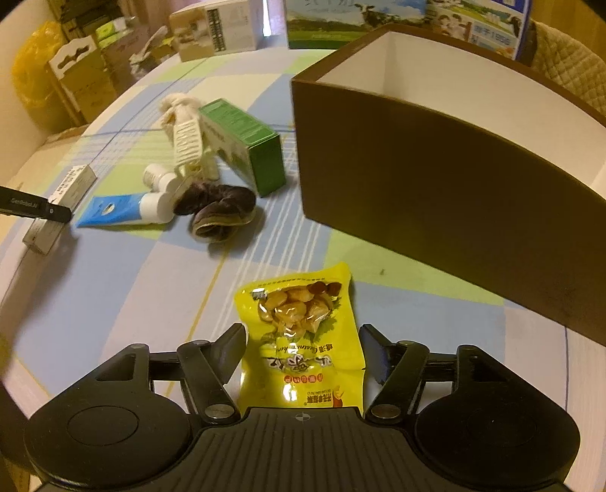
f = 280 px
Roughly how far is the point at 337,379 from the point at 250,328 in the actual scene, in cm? 5 cm
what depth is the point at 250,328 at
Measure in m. 0.15 m
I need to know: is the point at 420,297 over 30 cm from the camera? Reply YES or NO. NO
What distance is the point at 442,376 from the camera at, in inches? 3 in
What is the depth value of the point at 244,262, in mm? 210 mm
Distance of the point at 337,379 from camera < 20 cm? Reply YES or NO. YES
